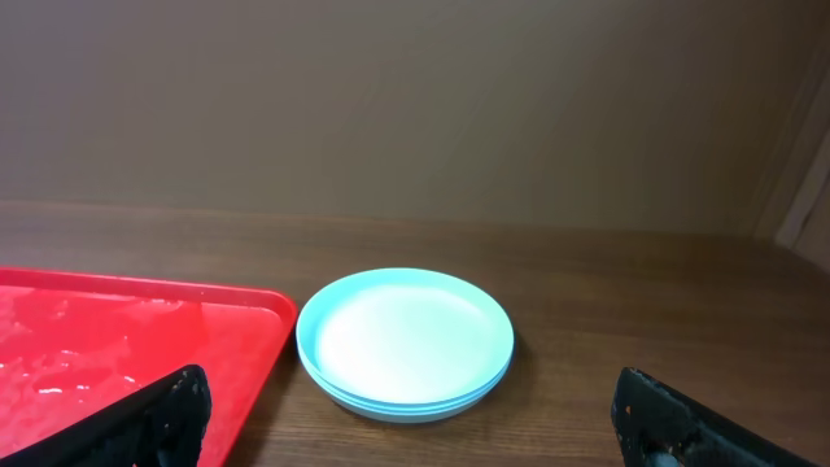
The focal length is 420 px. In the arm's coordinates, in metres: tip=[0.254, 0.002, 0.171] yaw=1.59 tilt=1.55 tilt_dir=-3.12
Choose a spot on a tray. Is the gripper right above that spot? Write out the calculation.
Tray: at (101, 331)
Going straight down, the gripper lands: below the image
Error right in the image ≈ -0.271 m
Error up in the image ≈ 0.227 m
Image right, in the arm's axes = (cos(yaw), sin(yaw)) = (cos(1.59), sin(1.59)) = (-0.019, 1.000)
Image up, in the arm's axes = (-sin(yaw), cos(yaw)) = (-1.000, -0.019)
Move = error right * image right + error up * image up = -0.271 * (-0.019, 1.000) + 0.227 * (-1.000, -0.019) = (-0.222, -0.275) m
Goal = tip + move = (0.254, 0.002) + (-0.222, -0.275) = (0.032, -0.273) m
Length of the move = sqrt((-0.222)^2 + (-0.275)^2) = 0.353 m
Lined up (within 0.02 m)? 0.353 >= 0.02, so no
